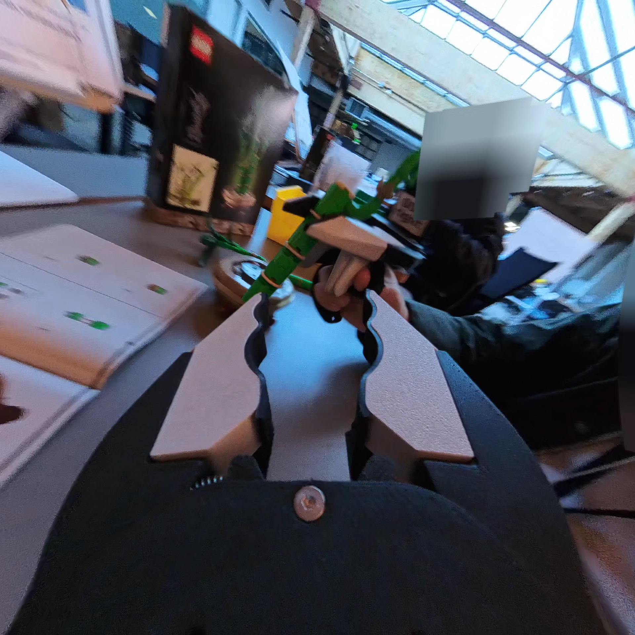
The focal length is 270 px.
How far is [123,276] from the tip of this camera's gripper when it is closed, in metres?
0.27

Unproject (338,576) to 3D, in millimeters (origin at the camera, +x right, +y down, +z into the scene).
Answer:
(3, 40, 42)

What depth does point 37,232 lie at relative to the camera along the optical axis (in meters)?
0.29

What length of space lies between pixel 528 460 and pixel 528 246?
4.15 meters

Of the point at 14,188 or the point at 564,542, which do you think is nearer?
the point at 564,542

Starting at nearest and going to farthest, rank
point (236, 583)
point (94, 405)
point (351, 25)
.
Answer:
point (236, 583), point (94, 405), point (351, 25)

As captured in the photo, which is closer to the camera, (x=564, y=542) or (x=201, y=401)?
(x=564, y=542)

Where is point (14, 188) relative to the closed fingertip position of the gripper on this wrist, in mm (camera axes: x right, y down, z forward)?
(-375, -145, 177)

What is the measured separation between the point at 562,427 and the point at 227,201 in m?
0.58

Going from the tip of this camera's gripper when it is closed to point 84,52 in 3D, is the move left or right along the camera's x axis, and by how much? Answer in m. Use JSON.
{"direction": "left", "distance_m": 0.265}

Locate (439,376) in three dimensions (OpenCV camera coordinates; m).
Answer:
(0.038, 0.018, 0.082)

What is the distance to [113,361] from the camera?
0.675ft

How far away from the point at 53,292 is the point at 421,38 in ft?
22.00

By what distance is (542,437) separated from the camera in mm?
315

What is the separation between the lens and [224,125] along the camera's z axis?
1.324ft

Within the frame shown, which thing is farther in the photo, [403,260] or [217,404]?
[403,260]

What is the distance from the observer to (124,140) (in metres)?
2.09

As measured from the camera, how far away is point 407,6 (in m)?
4.88

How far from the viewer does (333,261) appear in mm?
254

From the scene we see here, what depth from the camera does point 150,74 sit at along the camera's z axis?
180.8 centimetres

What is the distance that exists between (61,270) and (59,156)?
13.70 inches

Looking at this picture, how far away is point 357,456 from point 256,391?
8.24 inches

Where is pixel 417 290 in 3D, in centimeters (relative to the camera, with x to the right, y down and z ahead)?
(42.4, -11.5, 112.4)

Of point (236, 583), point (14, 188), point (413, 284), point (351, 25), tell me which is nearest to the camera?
point (236, 583)

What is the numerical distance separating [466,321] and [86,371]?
0.45m

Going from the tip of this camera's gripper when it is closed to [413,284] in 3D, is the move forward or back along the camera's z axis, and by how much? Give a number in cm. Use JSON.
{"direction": "forward", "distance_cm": 97.2}

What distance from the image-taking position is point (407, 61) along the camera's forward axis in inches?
185.30
